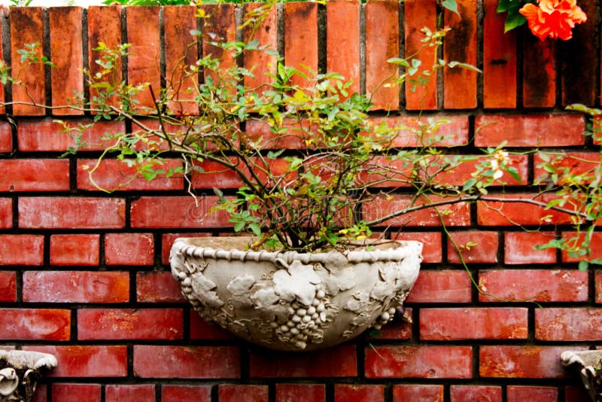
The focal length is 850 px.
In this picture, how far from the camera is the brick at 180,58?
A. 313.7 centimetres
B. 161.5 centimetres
B
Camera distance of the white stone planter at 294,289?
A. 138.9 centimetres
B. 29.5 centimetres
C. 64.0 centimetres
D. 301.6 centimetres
A
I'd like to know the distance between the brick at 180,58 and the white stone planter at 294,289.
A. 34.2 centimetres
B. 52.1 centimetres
B
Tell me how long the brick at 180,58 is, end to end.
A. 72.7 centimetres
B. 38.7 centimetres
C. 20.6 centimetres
C
